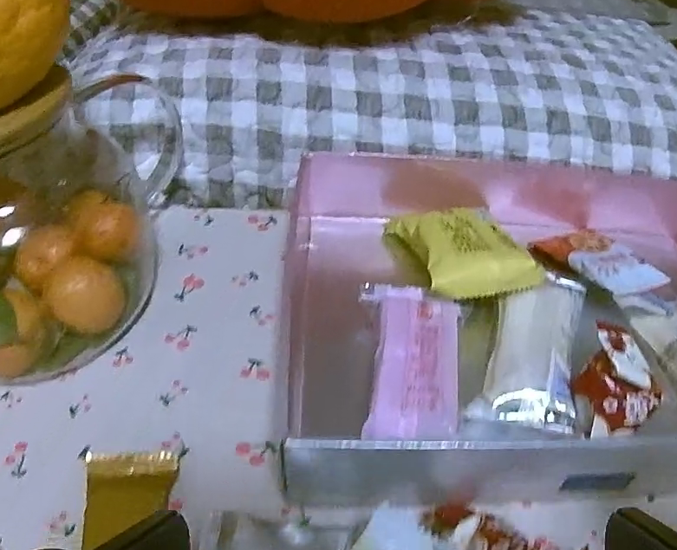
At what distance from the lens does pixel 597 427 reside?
0.808 ft

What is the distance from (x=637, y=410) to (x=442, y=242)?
12.6 centimetres

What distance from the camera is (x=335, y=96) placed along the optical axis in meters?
0.390

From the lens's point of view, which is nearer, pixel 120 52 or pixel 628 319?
pixel 628 319

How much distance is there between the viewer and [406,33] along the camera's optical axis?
441 mm

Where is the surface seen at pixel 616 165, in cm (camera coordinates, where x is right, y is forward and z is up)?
(18.2, 39.6, 7.7)

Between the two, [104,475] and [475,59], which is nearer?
[104,475]

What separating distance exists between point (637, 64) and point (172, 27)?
35.1 centimetres

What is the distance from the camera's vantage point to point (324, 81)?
15.43 inches

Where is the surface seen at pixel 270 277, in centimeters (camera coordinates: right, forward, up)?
(-3.7, 35.0, -0.1)

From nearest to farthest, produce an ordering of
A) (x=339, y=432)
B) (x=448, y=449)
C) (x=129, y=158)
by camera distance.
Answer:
(x=448, y=449) → (x=339, y=432) → (x=129, y=158)

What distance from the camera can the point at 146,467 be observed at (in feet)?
0.822

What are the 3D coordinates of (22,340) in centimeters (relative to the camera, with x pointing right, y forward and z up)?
(-15.0, 27.7, -2.7)

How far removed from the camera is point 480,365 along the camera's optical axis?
29.2 centimetres

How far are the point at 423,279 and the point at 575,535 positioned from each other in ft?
0.536

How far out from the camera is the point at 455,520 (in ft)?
0.706

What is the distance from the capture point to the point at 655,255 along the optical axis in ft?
1.241

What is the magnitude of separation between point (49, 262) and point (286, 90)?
17.6 centimetres

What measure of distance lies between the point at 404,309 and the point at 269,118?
160 mm

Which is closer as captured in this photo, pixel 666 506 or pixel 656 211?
pixel 666 506

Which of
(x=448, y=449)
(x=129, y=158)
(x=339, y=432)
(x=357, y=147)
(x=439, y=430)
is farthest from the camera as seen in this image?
(x=357, y=147)

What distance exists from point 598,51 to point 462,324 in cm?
28.7

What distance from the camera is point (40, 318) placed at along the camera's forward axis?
287 millimetres
